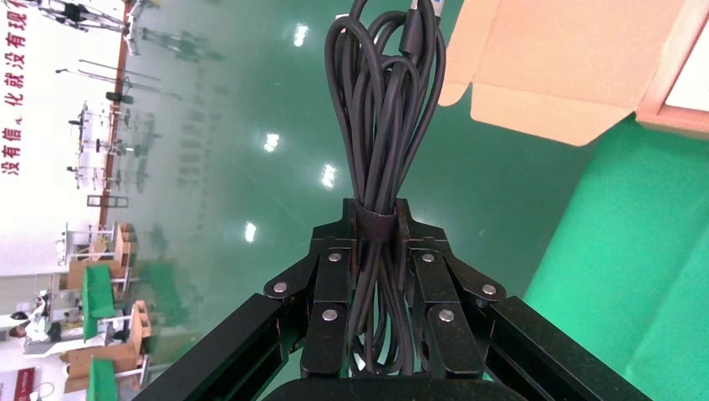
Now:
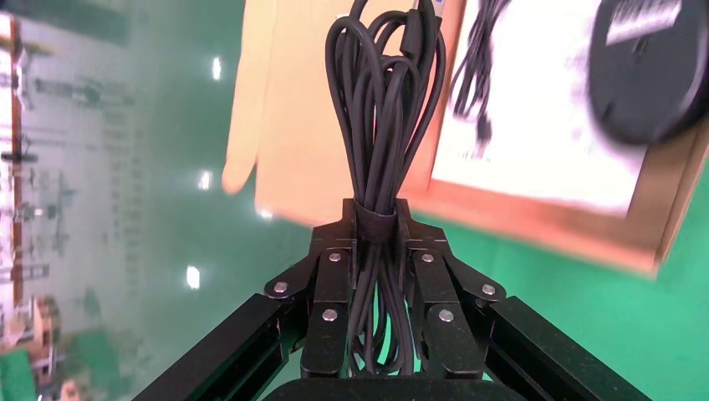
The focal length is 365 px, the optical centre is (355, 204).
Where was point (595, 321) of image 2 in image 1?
out of view
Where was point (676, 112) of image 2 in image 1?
out of view
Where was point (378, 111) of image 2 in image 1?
moved
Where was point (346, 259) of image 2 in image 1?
on the gripper
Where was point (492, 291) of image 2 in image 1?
on the gripper
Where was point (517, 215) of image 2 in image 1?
out of view
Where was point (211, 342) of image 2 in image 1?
on the gripper
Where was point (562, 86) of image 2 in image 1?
out of view
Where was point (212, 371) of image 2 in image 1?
on the gripper
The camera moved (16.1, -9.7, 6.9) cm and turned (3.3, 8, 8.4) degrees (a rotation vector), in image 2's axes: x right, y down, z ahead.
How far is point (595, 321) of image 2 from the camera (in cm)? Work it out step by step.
Match in image 1: out of view, so can't triangulate
Depth by eye ≈ 24.7 cm
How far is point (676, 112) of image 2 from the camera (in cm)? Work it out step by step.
Match in image 1: out of view, so can't triangulate
Depth by eye ≈ 19.0 cm
